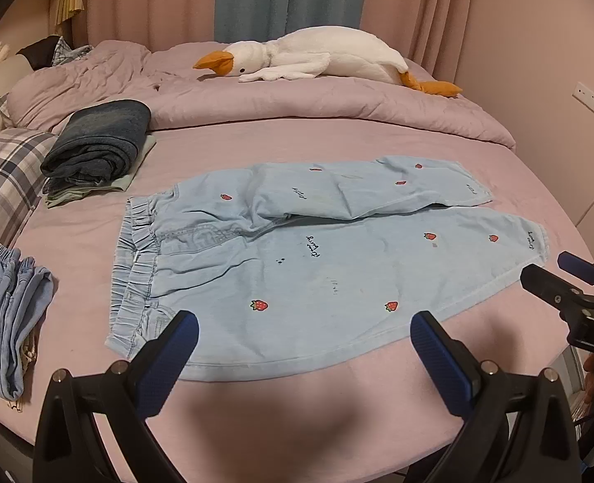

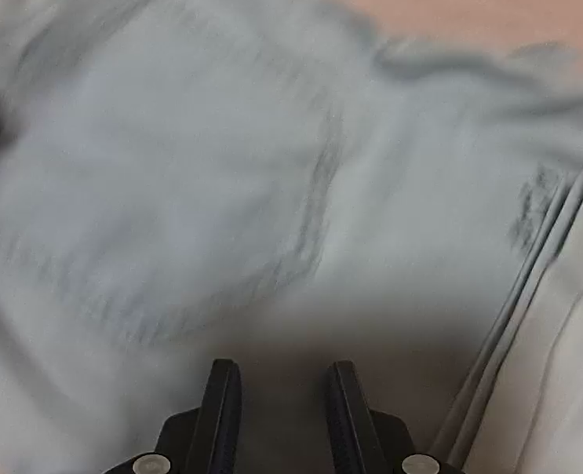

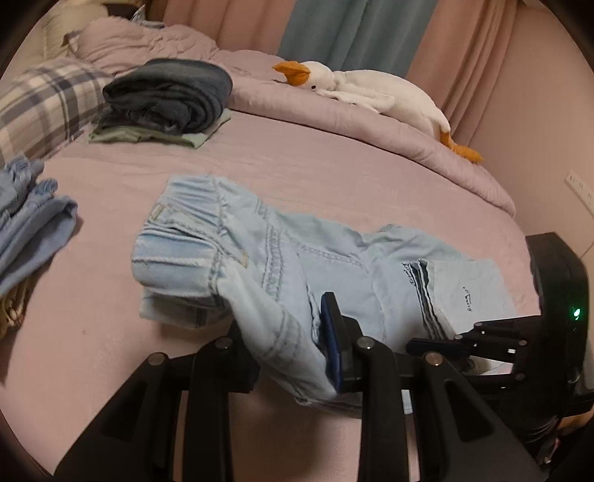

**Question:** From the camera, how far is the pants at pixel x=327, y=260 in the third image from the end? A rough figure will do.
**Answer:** The range from the camera to the pants at pixel x=327, y=260 in the third image from the end is 12 inches.

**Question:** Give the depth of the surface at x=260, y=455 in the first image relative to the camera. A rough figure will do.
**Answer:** The scene depth at the surface at x=260, y=455 in the first image is 6 inches.

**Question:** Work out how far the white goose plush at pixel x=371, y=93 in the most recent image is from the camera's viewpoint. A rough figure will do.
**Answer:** The white goose plush at pixel x=371, y=93 in the most recent image sits 24 inches from the camera.

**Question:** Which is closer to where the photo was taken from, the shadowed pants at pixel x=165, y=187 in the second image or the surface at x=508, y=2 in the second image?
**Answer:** Of the shadowed pants at pixel x=165, y=187 in the second image and the surface at x=508, y=2 in the second image, the lower depth value goes to the shadowed pants at pixel x=165, y=187 in the second image.

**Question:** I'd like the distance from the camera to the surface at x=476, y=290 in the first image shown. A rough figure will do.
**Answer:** Along the camera's viewing axis, the surface at x=476, y=290 in the first image shown is 11 inches out.

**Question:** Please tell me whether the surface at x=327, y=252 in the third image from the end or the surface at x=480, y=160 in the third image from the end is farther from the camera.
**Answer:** Comparing the surface at x=480, y=160 in the third image from the end and the surface at x=327, y=252 in the third image from the end, the more distant object is the surface at x=480, y=160 in the third image from the end.

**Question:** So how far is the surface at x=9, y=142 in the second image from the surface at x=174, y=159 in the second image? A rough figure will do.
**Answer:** From the surface at x=9, y=142 in the second image to the surface at x=174, y=159 in the second image it is 3 inches.

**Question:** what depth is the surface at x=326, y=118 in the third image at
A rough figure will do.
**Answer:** From where the picture was taken, the surface at x=326, y=118 in the third image is about 19 inches away.

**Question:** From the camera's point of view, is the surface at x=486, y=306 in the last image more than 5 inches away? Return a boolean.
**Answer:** True

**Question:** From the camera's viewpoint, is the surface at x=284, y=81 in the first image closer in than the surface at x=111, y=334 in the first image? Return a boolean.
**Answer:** False

